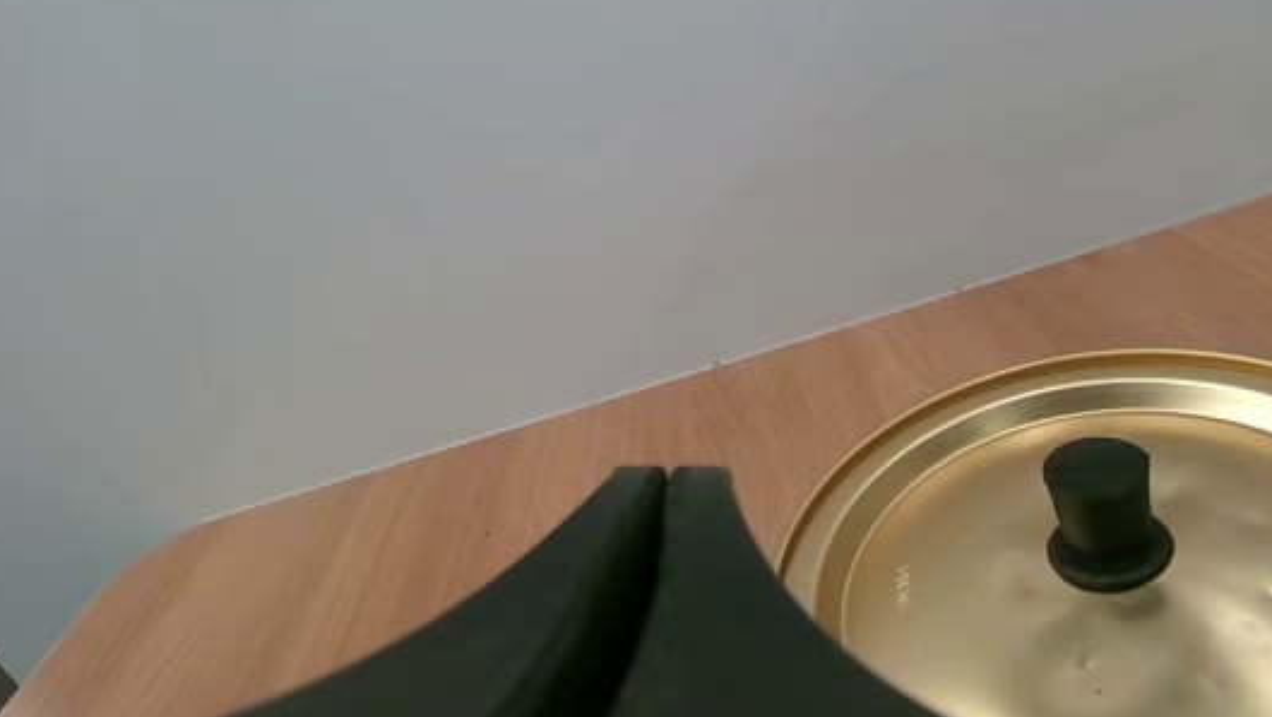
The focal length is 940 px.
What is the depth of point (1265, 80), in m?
0.488
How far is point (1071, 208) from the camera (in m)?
0.505
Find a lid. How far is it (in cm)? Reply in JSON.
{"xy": [1253, 653], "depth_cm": 18.4}
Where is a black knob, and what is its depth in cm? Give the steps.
Position in the image: (1109, 544)
Edges: (1104, 440), (1113, 591)
Size in the image = sqrt((1113 - 1104)**2 + (591 - 440)**2) = 151 px
Real size ~ 3.3 cm
Distance = focal length * real size / size in the image = 940 * 3.3 / 151 = 20.5 cm
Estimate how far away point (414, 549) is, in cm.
43.1
